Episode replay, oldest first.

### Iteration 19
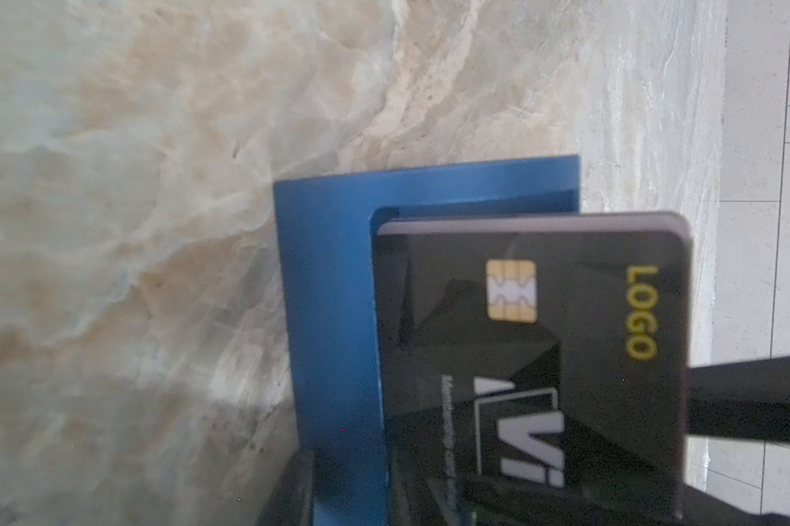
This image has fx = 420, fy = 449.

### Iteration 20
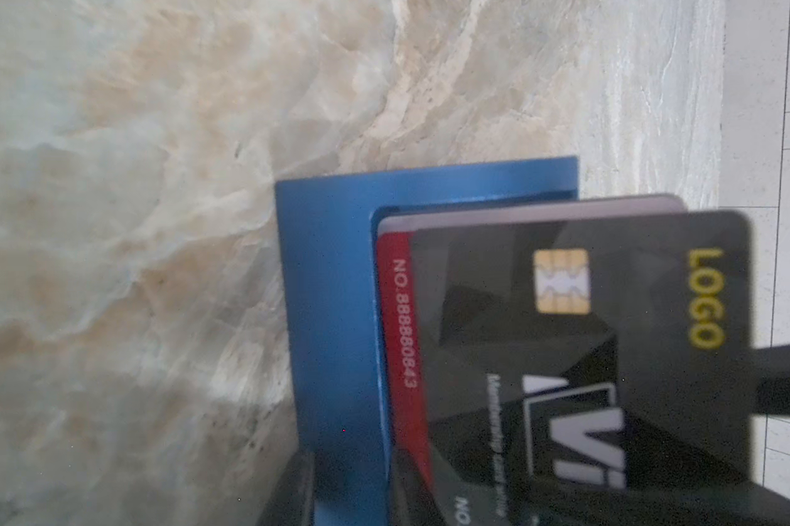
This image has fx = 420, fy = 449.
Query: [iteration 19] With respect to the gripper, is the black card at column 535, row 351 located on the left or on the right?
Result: Right, that's it.
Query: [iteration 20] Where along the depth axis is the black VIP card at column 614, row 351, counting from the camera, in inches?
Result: It's 2.9 inches away.
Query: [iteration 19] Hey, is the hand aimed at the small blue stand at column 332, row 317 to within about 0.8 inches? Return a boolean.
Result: False
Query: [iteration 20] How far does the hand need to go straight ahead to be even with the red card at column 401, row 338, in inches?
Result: 0.2 inches more.
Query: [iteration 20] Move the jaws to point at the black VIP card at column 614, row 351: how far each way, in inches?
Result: 1.9 inches to the right and 1.4 inches up should do it.
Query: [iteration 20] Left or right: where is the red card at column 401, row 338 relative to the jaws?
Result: Right for the red card at column 401, row 338.
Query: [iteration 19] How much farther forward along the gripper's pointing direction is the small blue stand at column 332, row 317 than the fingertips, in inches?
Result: About 0.3 inches.
